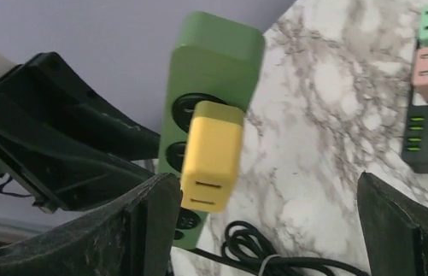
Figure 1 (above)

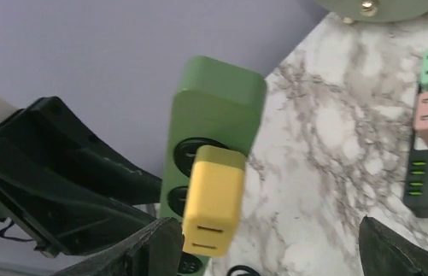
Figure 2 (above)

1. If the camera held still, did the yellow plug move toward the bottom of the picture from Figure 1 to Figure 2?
yes
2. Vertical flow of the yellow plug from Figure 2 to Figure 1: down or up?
up
